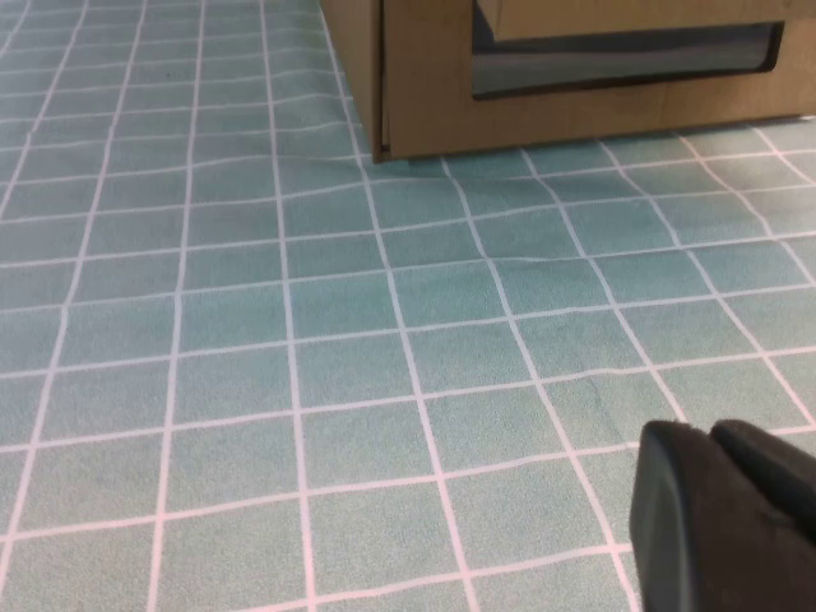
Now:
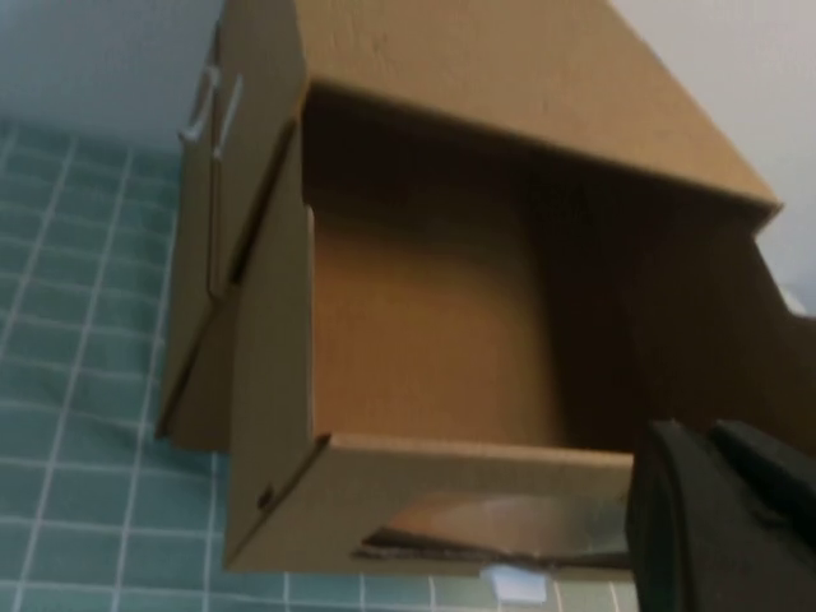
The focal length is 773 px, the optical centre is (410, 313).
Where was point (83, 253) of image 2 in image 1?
[246, 55]
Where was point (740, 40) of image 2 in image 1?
out of view
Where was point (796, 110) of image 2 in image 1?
out of view
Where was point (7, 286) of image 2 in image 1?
[183, 91]
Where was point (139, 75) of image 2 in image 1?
out of view
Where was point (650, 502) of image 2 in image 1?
on the gripper
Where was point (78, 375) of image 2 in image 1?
[277, 133]
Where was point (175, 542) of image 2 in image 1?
[432, 227]
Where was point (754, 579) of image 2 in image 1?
on the gripper
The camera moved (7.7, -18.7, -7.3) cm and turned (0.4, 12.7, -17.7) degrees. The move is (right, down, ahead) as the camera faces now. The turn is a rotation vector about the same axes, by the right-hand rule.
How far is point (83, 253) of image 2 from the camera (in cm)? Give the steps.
Same point in image 1: (246, 55)
Lens distortion: small
Corrected for the turn = (246, 55) rotated by (-0.4, -12.7, 17.7) degrees = (153, -22)
Disparity in y = -22 - 253 = -275 px
Pixels from centre = -22 - 313 = -335 px
Depth = (focal length * move down - pixels from centre * move ahead) / disparity = (773 * (-18.7) - (-335) * (-7.3)) / (-275) = (-14455.1 - 2445.5) / (-275) = -16900.6 / (-275) = 61.5 cm
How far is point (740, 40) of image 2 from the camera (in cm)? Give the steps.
Same point in image 1: out of view, so can't triangulate
Depth ≈ 68.9 cm
